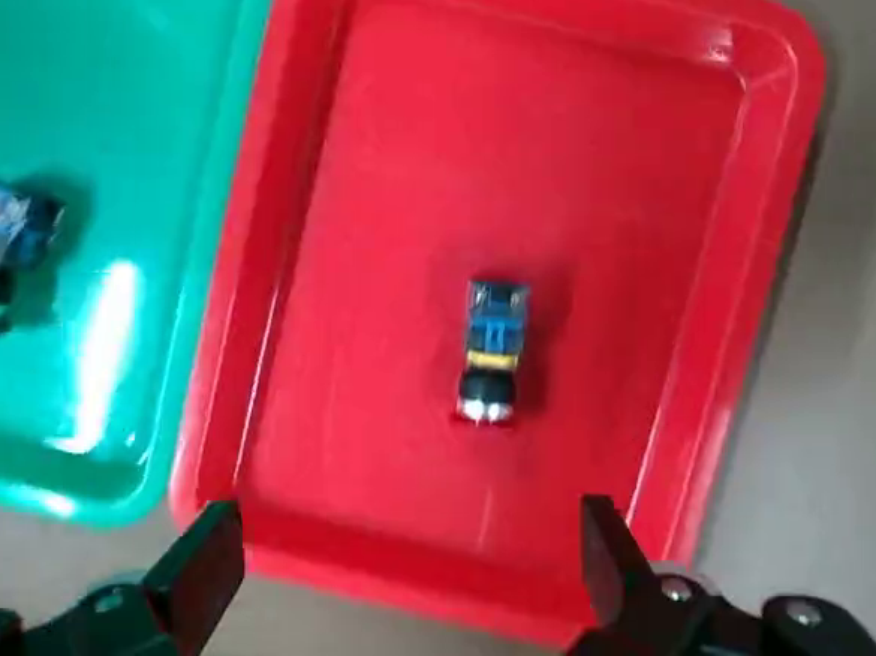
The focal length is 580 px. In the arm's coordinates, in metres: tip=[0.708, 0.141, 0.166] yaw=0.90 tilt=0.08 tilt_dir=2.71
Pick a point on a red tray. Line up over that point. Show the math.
Red tray: pixel (746, 238)
Spot straight below the gripper: (439, 390)
Error right in the image ≈ 0.150 m
Error up in the image ≈ 0.078 m
Image right, in the arm's axes = (cos(yaw), sin(yaw)) = (cos(0.90), sin(0.90)) = (0.622, 0.783)
Image up, in the arm's axes = (-sin(yaw), cos(yaw)) = (-0.783, 0.622)
Move = error right * image right + error up * image up = 0.150 * (0.622, 0.783) + 0.078 * (-0.783, 0.622) = (0.032, 0.166) m
New position = tip + move = (0.708, 0.141) + (0.032, 0.166) = (0.740, 0.307) m
Distance to move = sqrt(0.032^2 + 0.166^2) = 0.169 m
Lined up before the move (within 0.02 m)? 0.169 >= 0.02, so no
